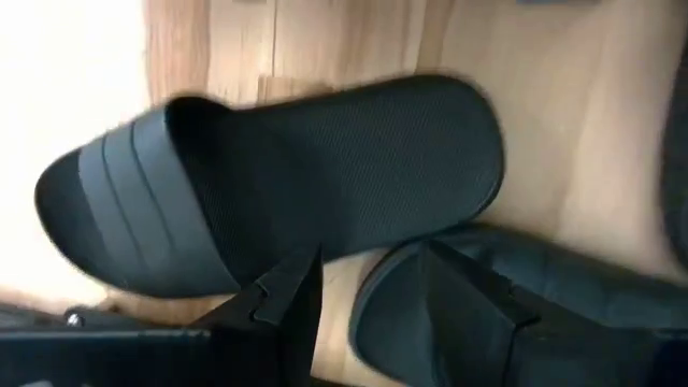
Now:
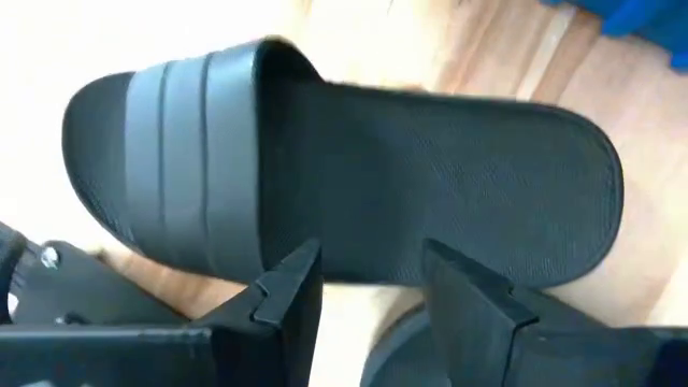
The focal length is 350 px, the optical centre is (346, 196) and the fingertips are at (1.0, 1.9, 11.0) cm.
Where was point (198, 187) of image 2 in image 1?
[162, 231]
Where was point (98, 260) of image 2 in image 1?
[114, 312]
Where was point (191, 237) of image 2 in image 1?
[172, 271]
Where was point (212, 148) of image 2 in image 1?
[159, 198]
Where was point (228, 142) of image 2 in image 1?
[169, 190]
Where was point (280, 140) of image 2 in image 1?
[214, 169]
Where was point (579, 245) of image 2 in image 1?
[480, 176]
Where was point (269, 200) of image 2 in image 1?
[223, 220]
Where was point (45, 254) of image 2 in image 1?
[70, 320]
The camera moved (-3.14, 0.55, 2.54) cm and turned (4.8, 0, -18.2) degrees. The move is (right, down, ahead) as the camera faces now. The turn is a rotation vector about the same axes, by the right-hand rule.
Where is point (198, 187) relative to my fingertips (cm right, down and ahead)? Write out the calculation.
In image 1: (162, 231)
Lens distortion: small
Without the rotation = (162, 231) rotated by (-4.8, 0, 18.2) degrees = (155, 201)
Disparity in x = 155 − 198 = -43 px
Pixels from centre = 155 − 346 = -191 px
Depth = (focal length × move right − pixels from centre × move ahead) ÷ disparity = (350 × (-3.14) − (-191) × 2.54) ÷ (-43) = (-1099 − (-485.14)) ÷ (-43) = -613.86 ÷ (-43) = 14.3 cm
Right of the camera = (x − centre x) × depth ÷ focal length = (198 − 346) × 14.3 ÷ 350 = -6.0 cm
Down from the camera = (y − centre y) × depth ÷ focal length = (187 − 196) × 14.3 ÷ 350 = -0.4 cm
From the fingertips = (right, down, depth) − fingertips = (-6.0, -0.4, 14.3) − (1.0, 1.9, 11.0) = (-7.0, -2.3, 3.3) cm
If I closed now, would that point be between the fingertips? no
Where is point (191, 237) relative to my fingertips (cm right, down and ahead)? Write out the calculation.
In image 1: (172, 271)
Lens distortion: small
Without the rotation = (172, 271) rotated by (-4.8, 0, 18.2) degrees = (150, 242)
Disparity in x = 150 − 191 = -41 px
Pixels from centre = 150 − 346 = -196 px
Depth = (focal length × move right − pixels from centre × move ahead) ÷ disparity = (350 × (-3.14) − (-196) × 2.54) ÷ (-41) = (-1099 − (-497.84)) ÷ (-41) = -601.16 ÷ (-41) = 14.7 cm
Right of the camera = (x − centre x) × depth ÷ focal length = (191 − 346) × 14.7 ÷ 350 = -6.5 cm
Down from the camera = (y − centre y) × depth ÷ focal length = (237 − 196) × 14.7 ÷ 350 = 1.7 cm
From the fingertips = (right, down, depth) − fingertips = (-6.5, 1.7, 14.7) − (1.0, 1.9, 11.0) = (-7.5, -0.2, 3.7) cm
If I closed now, would that point be between the fingertips? no
